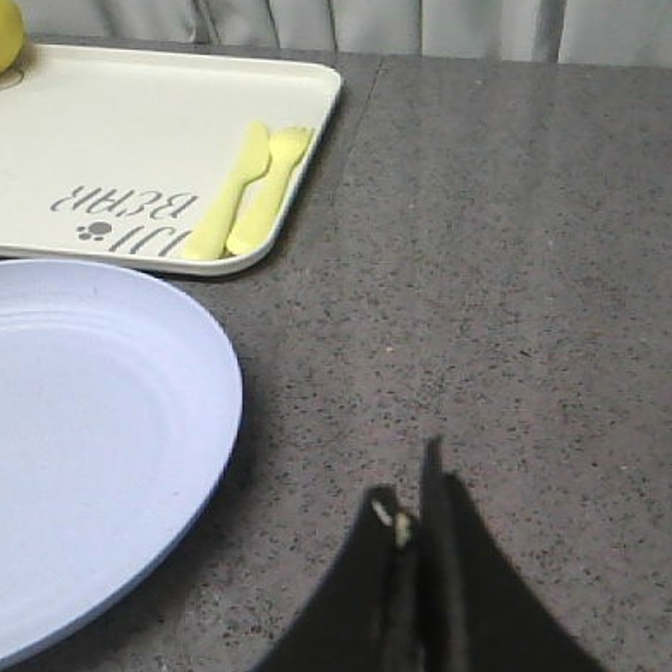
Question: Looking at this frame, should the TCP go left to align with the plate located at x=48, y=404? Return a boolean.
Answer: true

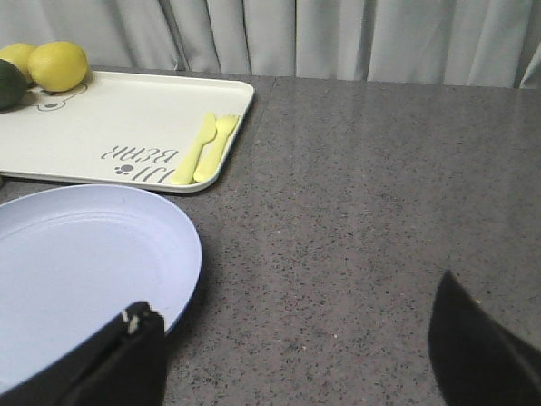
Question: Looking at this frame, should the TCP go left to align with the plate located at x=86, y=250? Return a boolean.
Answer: true

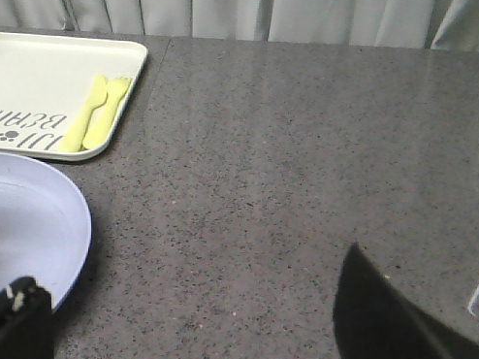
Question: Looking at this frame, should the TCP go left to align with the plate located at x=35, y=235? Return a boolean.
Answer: true

